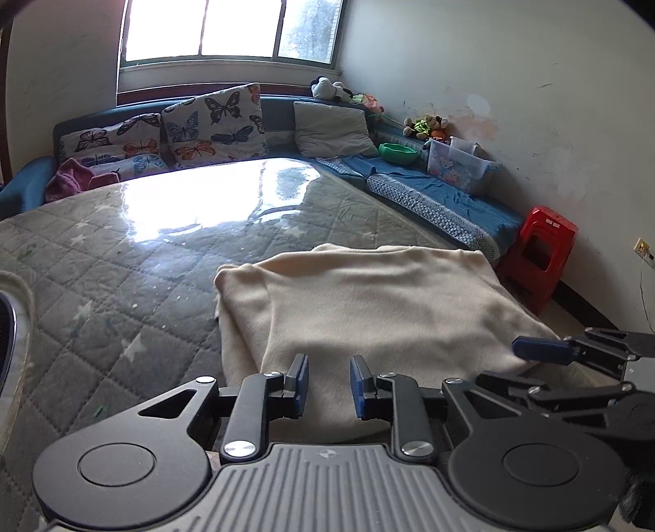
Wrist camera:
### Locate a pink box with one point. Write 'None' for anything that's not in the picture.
None

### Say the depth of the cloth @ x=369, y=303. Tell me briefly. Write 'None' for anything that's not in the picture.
The camera is 23 cm from the cloth @ x=369, y=303.

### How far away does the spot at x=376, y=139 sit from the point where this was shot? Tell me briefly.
Looks like 219 cm.

